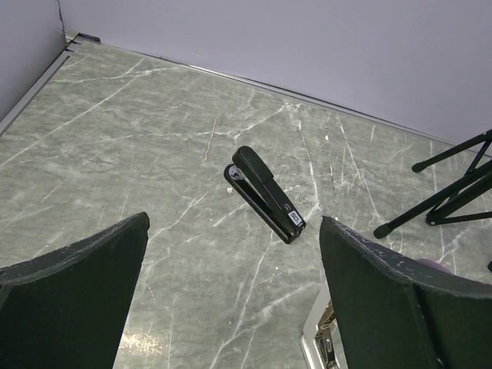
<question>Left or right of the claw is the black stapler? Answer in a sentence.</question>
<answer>Pretty sure it's right.</answer>
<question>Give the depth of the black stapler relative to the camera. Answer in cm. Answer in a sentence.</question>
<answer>I'd estimate 42.8 cm.</answer>
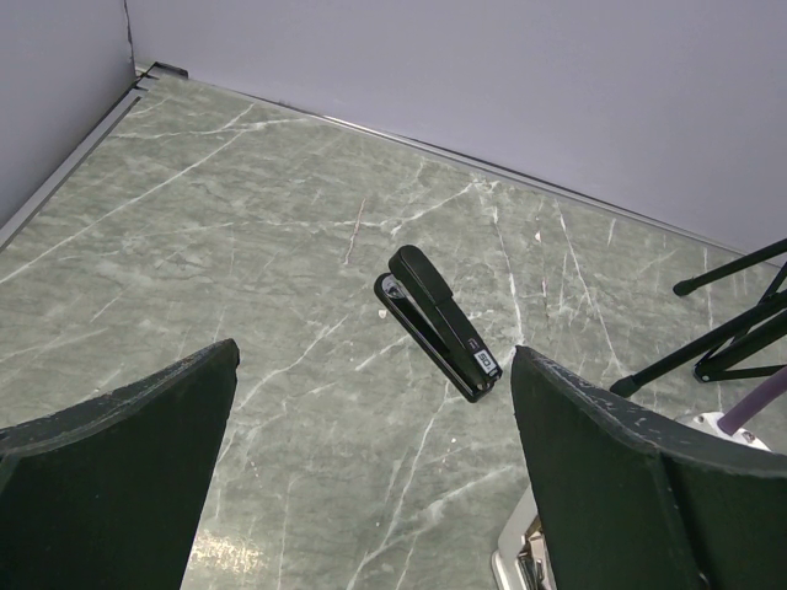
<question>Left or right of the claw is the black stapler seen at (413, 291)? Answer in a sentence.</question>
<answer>Pretty sure it's right.</answer>
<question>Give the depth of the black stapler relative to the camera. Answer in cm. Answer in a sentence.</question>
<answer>I'd estimate 43.9 cm.</answer>
